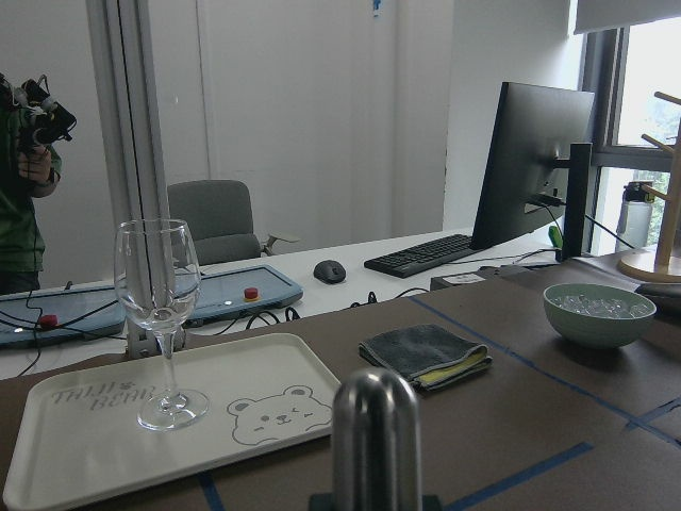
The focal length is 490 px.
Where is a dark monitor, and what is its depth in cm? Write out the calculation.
Position in the image: (540, 119)
Opposite edges: (519, 235), (548, 87)
Span in the image = sqrt((548 - 519)**2 + (235 - 87)**2) = 151 px
Real span ~ 31.6 cm
Distance from the camera = focal length * real span / span in the image = 490 * 31.6 / 151 = 102.5 cm
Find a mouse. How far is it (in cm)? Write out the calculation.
Position in the image: (330, 272)
Opposite edges: (314, 272), (345, 272)
Span in the image = 345 - 314 = 31 px
Real span ~ 8.1 cm
Distance from the camera = focal length * real span / span in the image = 490 * 8.1 / 31 = 128.0 cm
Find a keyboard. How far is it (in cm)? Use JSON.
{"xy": [415, 260], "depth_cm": 135.3}
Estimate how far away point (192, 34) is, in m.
2.424
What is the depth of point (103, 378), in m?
0.568
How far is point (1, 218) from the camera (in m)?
1.352
